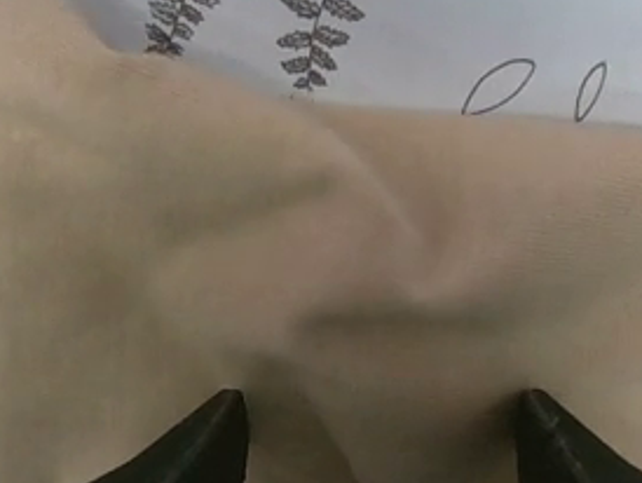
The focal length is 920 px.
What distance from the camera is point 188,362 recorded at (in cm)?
15.1

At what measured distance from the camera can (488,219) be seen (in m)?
0.138

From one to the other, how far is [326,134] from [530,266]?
0.120ft

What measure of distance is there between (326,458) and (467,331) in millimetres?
33

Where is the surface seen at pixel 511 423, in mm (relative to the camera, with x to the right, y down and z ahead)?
(32, 30, 150)

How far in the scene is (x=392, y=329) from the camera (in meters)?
0.143

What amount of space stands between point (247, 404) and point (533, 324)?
0.048 metres

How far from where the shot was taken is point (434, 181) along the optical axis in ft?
0.455

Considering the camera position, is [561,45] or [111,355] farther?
[111,355]

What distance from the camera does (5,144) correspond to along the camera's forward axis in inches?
5.47

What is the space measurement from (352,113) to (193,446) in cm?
5.4

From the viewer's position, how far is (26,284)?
0.486ft

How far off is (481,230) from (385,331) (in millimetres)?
22

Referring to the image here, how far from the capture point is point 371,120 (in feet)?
0.451

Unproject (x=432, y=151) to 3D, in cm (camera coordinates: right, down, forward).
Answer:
(1.7, -1.3, 13.7)

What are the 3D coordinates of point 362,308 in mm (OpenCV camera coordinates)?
(6, 10, 142)

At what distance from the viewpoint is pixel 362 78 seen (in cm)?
13.7

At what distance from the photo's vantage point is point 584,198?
5.34 inches
